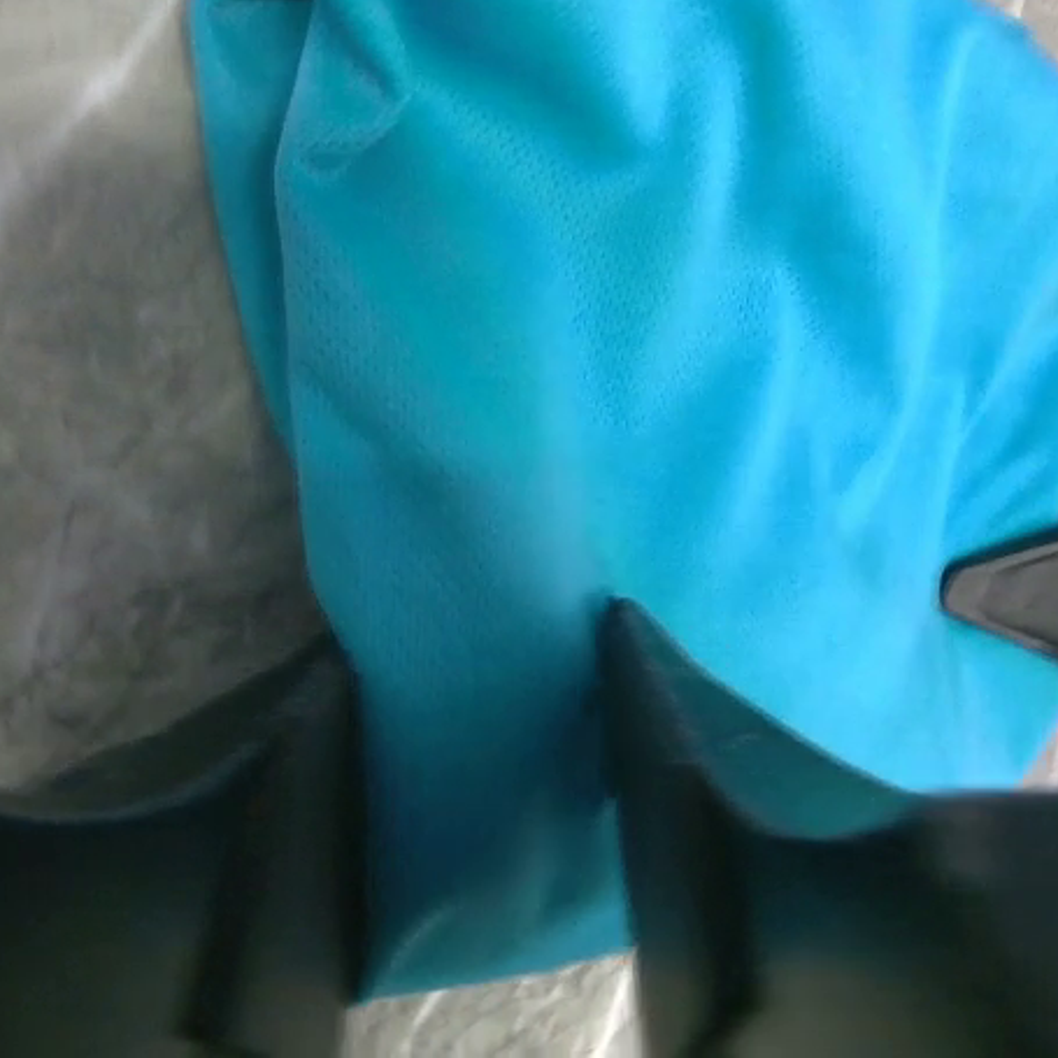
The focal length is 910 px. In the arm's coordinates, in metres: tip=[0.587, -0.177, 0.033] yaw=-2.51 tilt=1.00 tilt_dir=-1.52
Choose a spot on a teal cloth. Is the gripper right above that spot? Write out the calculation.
Teal cloth: at (691, 280)
Where the gripper would land: (500, 613)
Gap right in the picture ≈ 0.041 m
Gap up in the picture ≈ 0.057 m
Picture right, in the arm's axes = (cos(yaw), sin(yaw)) = (cos(-2.51), sin(-2.51)) = (-0.807, -0.590)
Picture up, in the arm's axes = (-sin(yaw), cos(yaw)) = (0.590, -0.807)
Move = gap right × picture right + gap up × picture up = 0.041 × (-0.807, -0.590) + 0.057 × (0.590, -0.807) = (0.001, -0.070) m
Goal = tip + move = (0.587, -0.177) + (0.001, -0.070) = (0.588, -0.247) m
Length of the move = √(0.001² + (-0.070)²) = 0.070 m
Lined up (within 0.02 m)? 0.070 ≥ 0.02, so no
